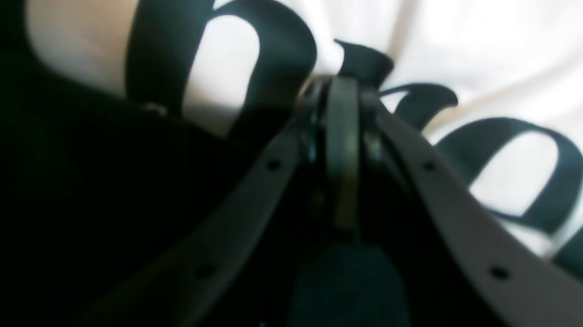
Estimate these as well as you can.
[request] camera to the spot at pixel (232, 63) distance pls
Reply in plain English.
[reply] From the lens, the spot at pixel (232, 63) is about 4.5 in away.
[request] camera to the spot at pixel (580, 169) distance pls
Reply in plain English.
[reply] From the lens, the spot at pixel (580, 169) is about 4.3 in away.
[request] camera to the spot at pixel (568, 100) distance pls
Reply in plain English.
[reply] From the lens, the spot at pixel (568, 100) is about 4.2 in away.
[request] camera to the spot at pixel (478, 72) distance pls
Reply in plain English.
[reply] From the lens, the spot at pixel (478, 72) is about 4.2 in away.
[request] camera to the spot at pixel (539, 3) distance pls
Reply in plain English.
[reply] From the lens, the spot at pixel (539, 3) is about 4.2 in away.
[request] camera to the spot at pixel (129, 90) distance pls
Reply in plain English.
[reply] From the lens, the spot at pixel (129, 90) is about 5.0 in away.
